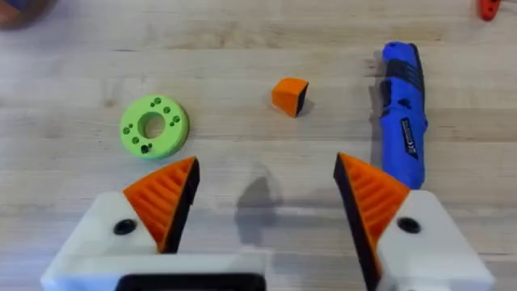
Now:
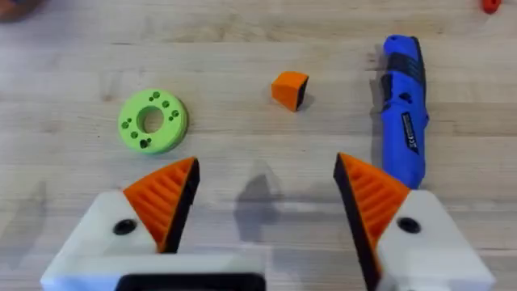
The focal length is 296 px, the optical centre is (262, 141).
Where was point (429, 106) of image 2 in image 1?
[428, 112]
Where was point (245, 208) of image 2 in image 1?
[246, 214]
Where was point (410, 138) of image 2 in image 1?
[410, 143]
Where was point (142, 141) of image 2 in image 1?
[143, 147]
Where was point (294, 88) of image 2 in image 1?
[294, 94]
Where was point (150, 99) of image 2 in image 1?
[151, 105]
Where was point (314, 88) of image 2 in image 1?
[314, 94]
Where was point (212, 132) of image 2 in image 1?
[213, 138]
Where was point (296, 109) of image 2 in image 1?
[295, 115]
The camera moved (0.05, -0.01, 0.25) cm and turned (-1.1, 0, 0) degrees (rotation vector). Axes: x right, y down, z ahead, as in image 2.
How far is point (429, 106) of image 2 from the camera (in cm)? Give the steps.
Same point in image 1: (428, 112)
Lens distortion: small
Without the rotation = (428, 112) rotated by (1.1, 0, 0) degrees = (428, 106)
Shift in x = 428 - 429 = -1 px, too small to triangulate
Depth ~ 40.2 cm
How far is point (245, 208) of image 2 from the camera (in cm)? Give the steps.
Same point in image 1: (246, 214)
Lens distortion: small
Without the rotation = (246, 214) rotated by (1.1, 0, 0) degrees = (246, 208)
Shift in x = 246 - 245 = 1 px, too small to triangulate
Depth ~ 38.8 cm
